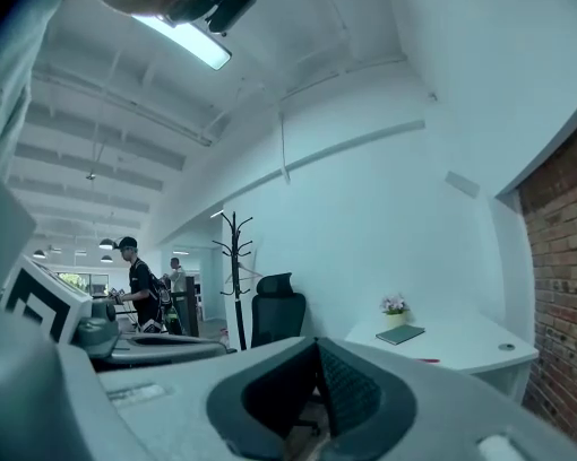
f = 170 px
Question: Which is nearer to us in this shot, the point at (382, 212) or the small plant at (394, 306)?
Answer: small plant at (394, 306)

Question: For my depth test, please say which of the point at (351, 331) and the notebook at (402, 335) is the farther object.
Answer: point at (351, 331)

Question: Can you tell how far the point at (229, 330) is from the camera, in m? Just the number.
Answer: 1.935

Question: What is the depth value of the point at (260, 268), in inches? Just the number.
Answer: 68.6

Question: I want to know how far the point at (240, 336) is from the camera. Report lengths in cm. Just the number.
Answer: 137.8

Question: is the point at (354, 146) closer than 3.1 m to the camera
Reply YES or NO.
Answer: YES

